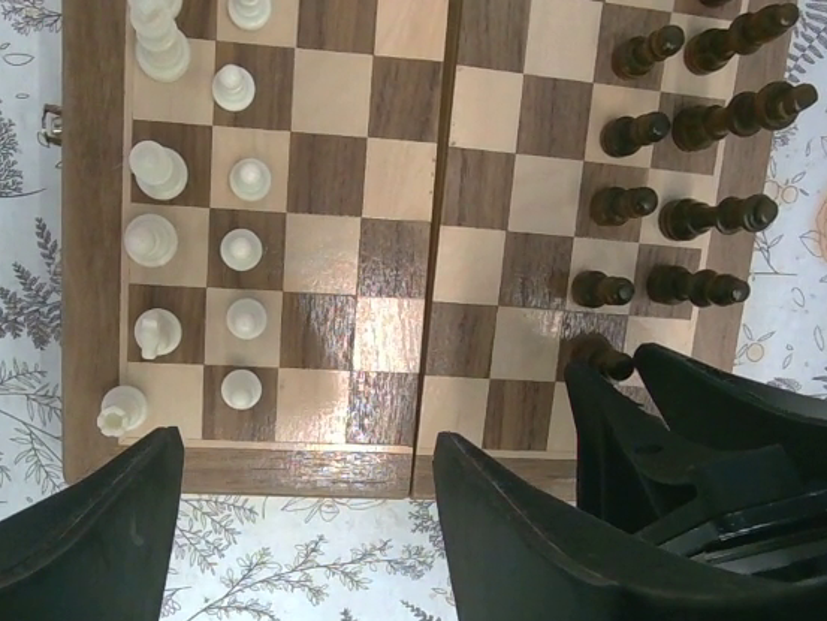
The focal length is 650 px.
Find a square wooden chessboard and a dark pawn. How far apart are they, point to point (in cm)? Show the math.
Square wooden chessboard: pixel (420, 262), depth ≈ 25.9 cm
Dark pawn: pixel (645, 51), depth ≈ 24.0 cm
Offset in the image plane ≈ 11.3 cm
Depth offset = 25.9 - 24.0 = 1.9 cm
Distance = √(offset in the image plane² + depth offset²) = √(11.3² + 1.9²) = 11.5 cm
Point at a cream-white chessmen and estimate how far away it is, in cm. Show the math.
Position in the image: (156, 165)
Opposite edges: (145, 141), (173, 197)
Span in pixels = √((173 - 145)² + (197 - 141)²) = 63 px
True span ≈ 2.2 cm
Depth = focal length × true span / span in pixels = 650 × 2.2 / 63 = 22.7 cm
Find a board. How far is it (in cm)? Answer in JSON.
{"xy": [539, 90], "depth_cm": 25.4}
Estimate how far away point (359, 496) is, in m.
0.272
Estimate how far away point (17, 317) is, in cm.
26.9
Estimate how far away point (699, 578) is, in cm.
6.8
